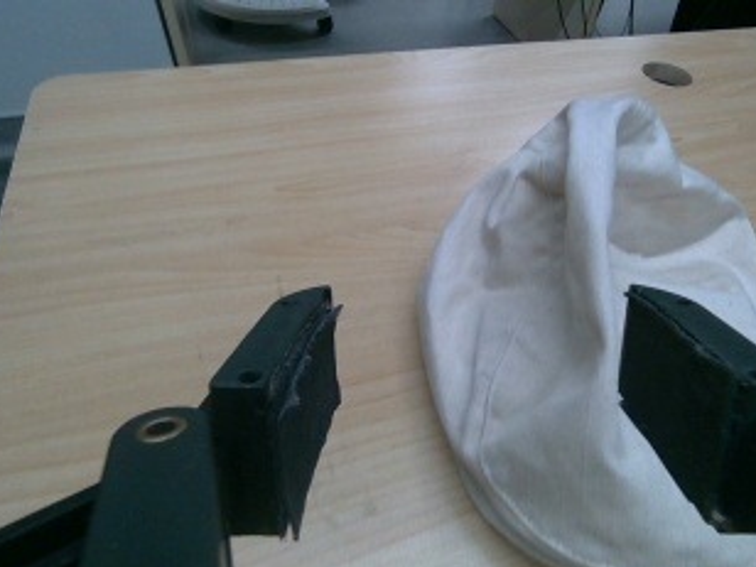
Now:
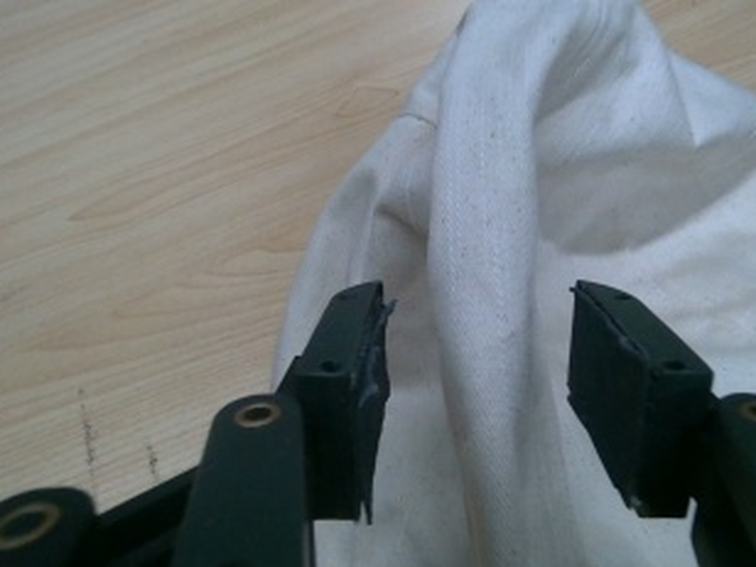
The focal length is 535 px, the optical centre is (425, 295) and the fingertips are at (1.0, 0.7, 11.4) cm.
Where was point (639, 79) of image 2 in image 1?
[657, 146]
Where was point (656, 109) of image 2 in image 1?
[665, 161]
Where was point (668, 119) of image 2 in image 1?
[671, 167]
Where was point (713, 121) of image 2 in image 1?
[693, 180]
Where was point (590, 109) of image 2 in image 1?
[631, 152]
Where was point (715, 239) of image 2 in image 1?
[692, 263]
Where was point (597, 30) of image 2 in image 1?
[638, 115]
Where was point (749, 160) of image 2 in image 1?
[712, 224]
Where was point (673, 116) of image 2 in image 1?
[673, 168]
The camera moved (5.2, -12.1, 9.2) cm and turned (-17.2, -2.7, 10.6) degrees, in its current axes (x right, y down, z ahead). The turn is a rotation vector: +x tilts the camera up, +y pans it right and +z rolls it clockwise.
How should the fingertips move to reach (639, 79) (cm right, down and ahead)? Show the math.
Match in image 1: (657, 146)
Lens distortion: small
Without the rotation = (657, 146) rotated by (17.2, 2.7, -10.6) degrees = (674, -109)
Disparity in y = -109 - 79 = -188 px
Pixels from centre = -109 - 295 = -404 px
Depth = (focal length × move down - pixels from centre × move ahead) / disparity = (535 × (-12.1) - (-404) × 9.2) / (-188) = (-6473.5 - (-3716.8)) / (-188) = -2756.7 / (-188) = 14.7 cm
Right of the camera = (x - centre x) × depth / focal length = (639 - 425) × 14.7 / 535 = 5.9 cm
Down from the camera = (y - centre y) × depth / focal length = (79 - 295) × 14.7 / 535 = -5.9 cm
Offset = (right, down, depth) - fingertips = (5.9, -5.9, 14.7) - (1.0, 0.7, 11.4) = (4.9, -6.6, 3.3) cm
Between the fingers? no
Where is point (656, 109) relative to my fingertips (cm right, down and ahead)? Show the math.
Match in image 1: (665, 161)
Lens distortion: small
Without the rotation = (665, 161) rotated by (17.2, 2.7, -10.6) degrees = (685, -90)
Disparity in y = -90 - 109 = -199 px
Pixels from centre = -90 - 295 = -385 px
Depth = (focal length × move down - pixels from centre × move ahead) / disparity = (535 × (-12.1) - (-385) × 9.2) / (-199) = (-6473.5 - (-3542)) / (-199) = -2931.5 / (-199) = 14.7 cm
Right of the camera = (x - centre x) × depth / focal length = (656 - 425) × 14.7 / 535 = 6.3 cm
Down from the camera = (y - centre y) × depth / focal length = (109 - 295) × 14.7 / 535 = -5.1 cm
Offset = (right, down, depth) - fingertips = (6.3, -5.1, 14.7) - (1.0, 0.7, 11.4) = (5.3, -5.8, 3.3) cm
Between the fingers? no
